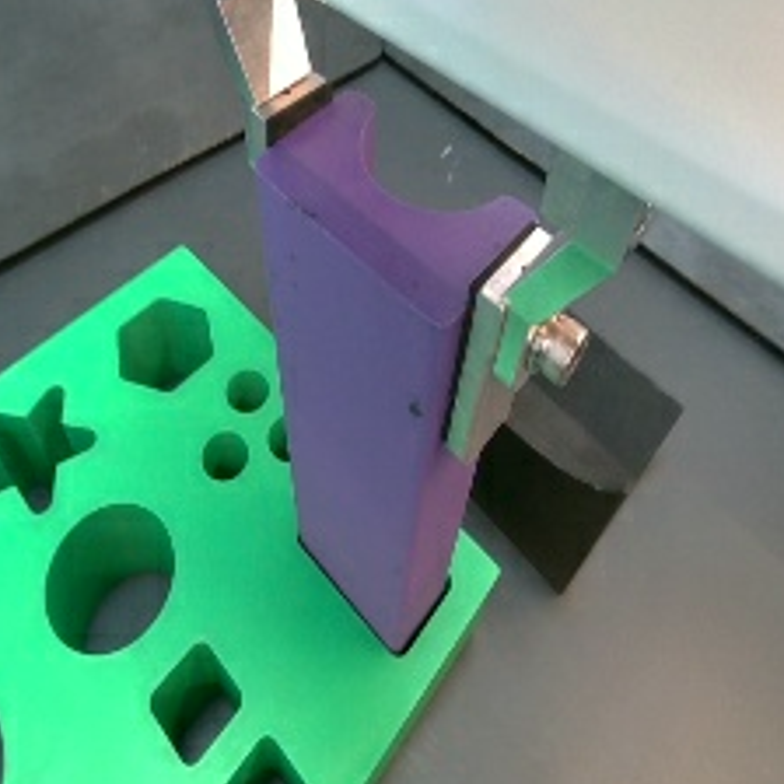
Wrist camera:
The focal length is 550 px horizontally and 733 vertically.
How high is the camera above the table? It's 26.3 centimeters up.
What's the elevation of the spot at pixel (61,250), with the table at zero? Its height is 0.0 centimeters.
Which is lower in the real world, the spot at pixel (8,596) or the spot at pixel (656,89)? The spot at pixel (8,596) is lower.
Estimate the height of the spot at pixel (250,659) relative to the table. Its height is 5.0 centimeters.
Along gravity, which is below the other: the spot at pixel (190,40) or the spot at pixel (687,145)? The spot at pixel (190,40) is lower.
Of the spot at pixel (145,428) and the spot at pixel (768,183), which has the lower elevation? It's the spot at pixel (145,428).
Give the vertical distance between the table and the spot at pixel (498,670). Its height is 0.0 centimeters.
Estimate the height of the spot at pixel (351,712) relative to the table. Its height is 5.1 centimeters.
